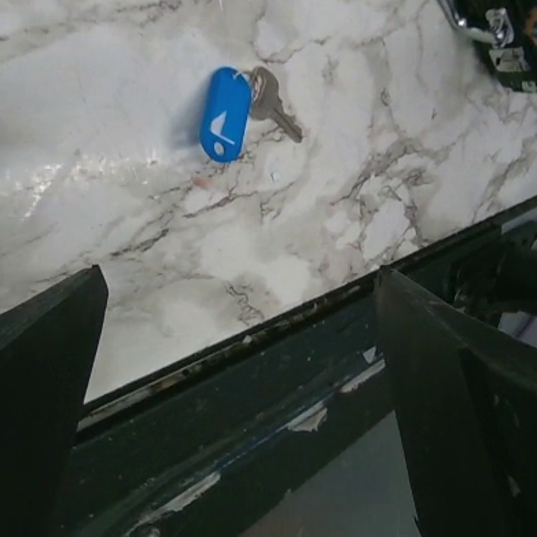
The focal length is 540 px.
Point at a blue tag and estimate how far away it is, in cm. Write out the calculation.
Location: (228, 98)
Opposite edges: (205, 110), (246, 119)
Apparent size = √((246 - 205)² + (119 - 110)²) = 42 px
Physical size ≈ 2.0 cm
Depth = focal length · physical size / apparent size = 540 · 2.0 / 42 = 25.7 cm
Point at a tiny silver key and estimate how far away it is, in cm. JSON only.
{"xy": [265, 87], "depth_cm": 27.1}
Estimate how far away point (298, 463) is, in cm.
37.4
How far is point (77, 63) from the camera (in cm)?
20.3
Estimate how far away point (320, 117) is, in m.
0.31
